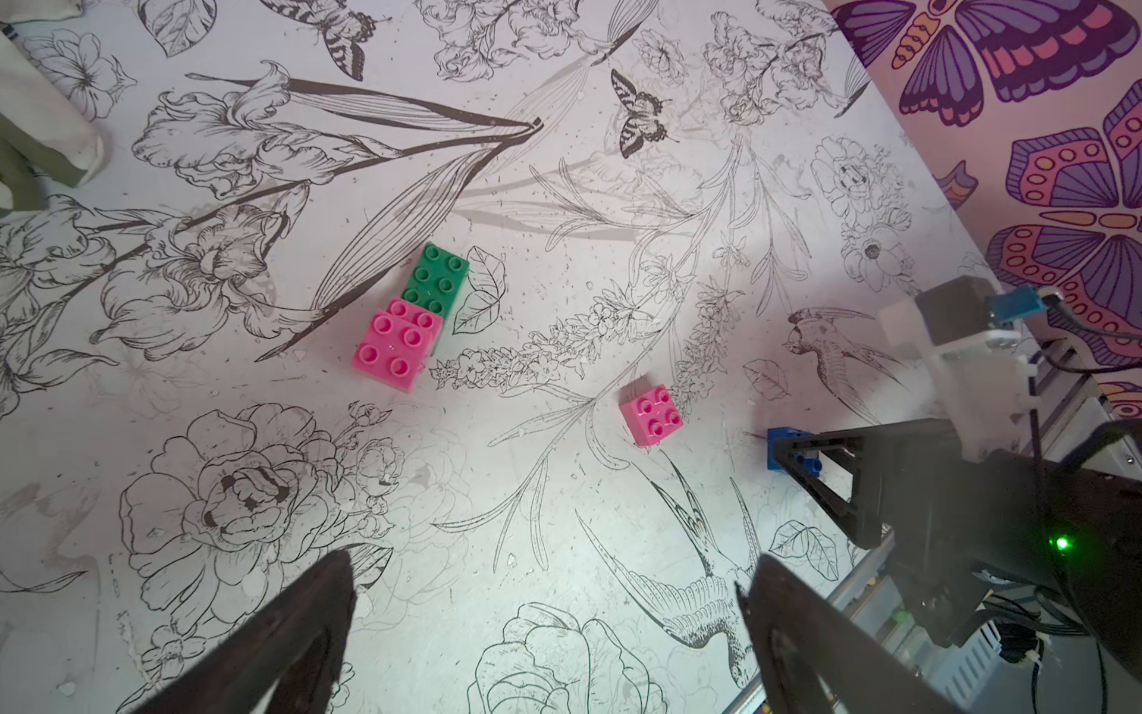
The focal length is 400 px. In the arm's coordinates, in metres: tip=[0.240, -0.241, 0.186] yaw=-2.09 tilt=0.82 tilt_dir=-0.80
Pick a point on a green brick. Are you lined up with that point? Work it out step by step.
Green brick: at (442, 269)
Where the gripper would land if lowered vertically: (475, 520)
Gap right in the picture ≈ -0.033 m
Gap up in the picture ≈ 0.148 m
Picture right, in the arm's axes = (cos(yaw), sin(yaw)) = (cos(-2.09), sin(-2.09)) = (-0.496, -0.868)
Picture up, in the arm's axes = (-sin(yaw), cos(yaw)) = (0.868, -0.496)
Move = gap right · picture right + gap up · picture up = -0.033 · (-0.496, -0.868) + 0.148 · (0.868, -0.496) = (0.145, -0.045) m
Target = tip + move = (0.240, -0.241) + (0.145, -0.045) = (0.385, -0.286) m
Length of the move = √(0.145² + (-0.045)²) = 0.152 m
Lined up (within 0.02 m)? 0.152 ≥ 0.02, so no
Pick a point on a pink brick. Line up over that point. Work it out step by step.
Pink brick: at (652, 415)
Where the gripper would land if lowered vertically: (475, 520)
Gap right in the picture ≈ 0.118 m
Gap up in the picture ≈ 0.064 m
Picture right, in the arm's axes = (cos(yaw), sin(yaw)) = (cos(-2.09), sin(-2.09)) = (-0.496, -0.868)
Picture up, in the arm's axes = (-sin(yaw), cos(yaw)) = (0.868, -0.496)
Move = gap right · picture right + gap up · picture up = 0.118 · (-0.496, -0.868) + 0.064 · (0.868, -0.496) = (-0.003, -0.134) m
Target = tip + move = (0.240, -0.241) + (-0.003, -0.134) = (0.237, -0.375) m
Length of the move = √((-0.003)² + (-0.134)²) = 0.134 m
Already lined up (within 0.02 m)? 0.134 ≥ 0.02, so no
